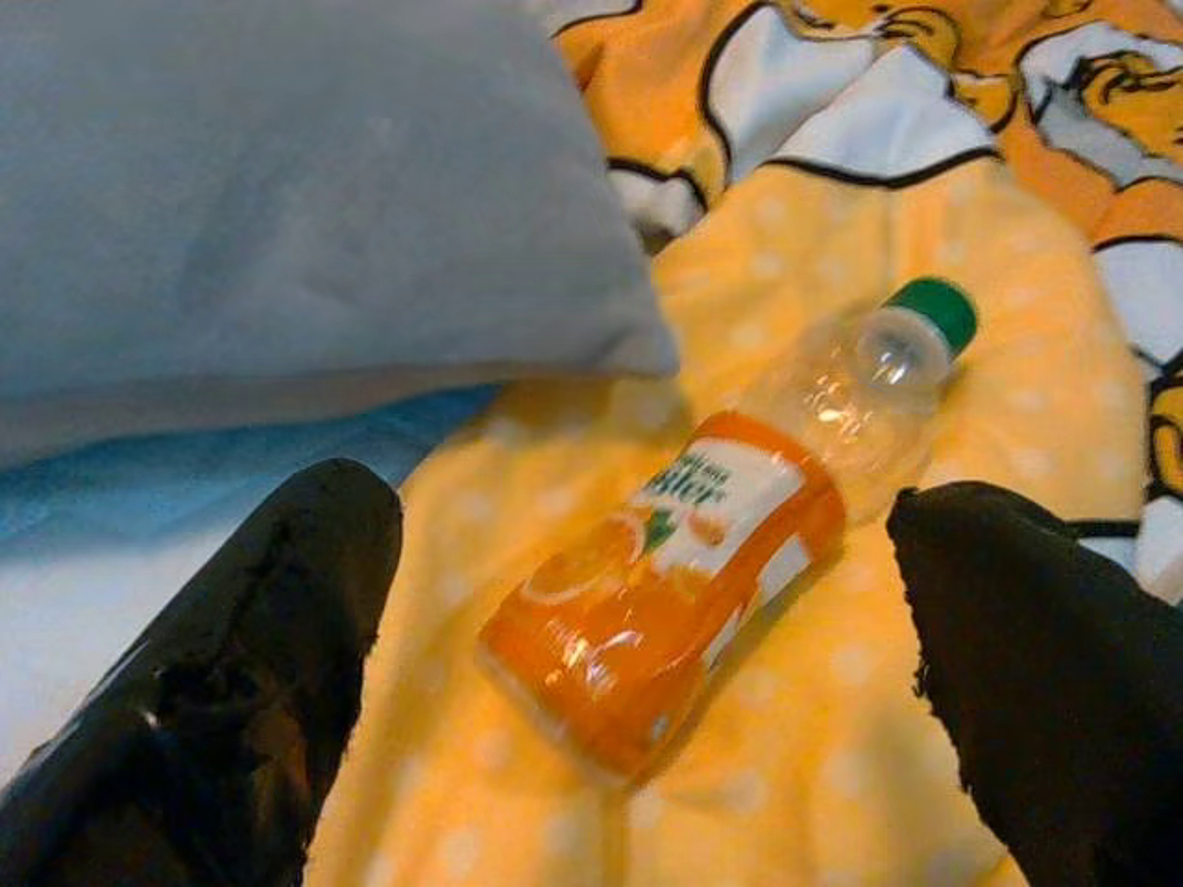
the orange label measured width ... 4.8 centimeters
the orange label tip-to-tip length ... 10.0 centimeters
